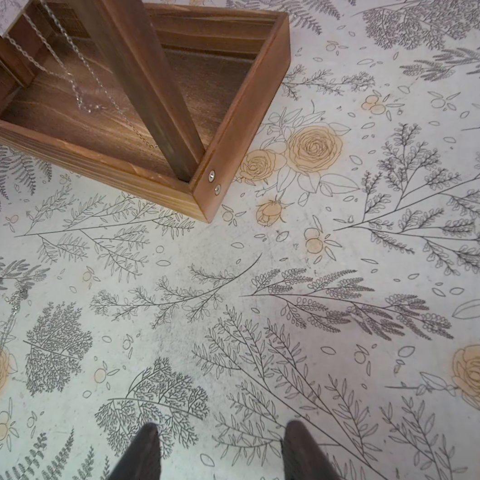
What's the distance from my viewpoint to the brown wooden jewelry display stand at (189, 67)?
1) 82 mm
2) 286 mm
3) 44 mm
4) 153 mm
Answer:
2)
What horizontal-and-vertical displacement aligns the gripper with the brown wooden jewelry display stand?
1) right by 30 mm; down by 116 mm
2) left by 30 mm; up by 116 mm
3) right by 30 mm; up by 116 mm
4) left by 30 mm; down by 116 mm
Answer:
2)
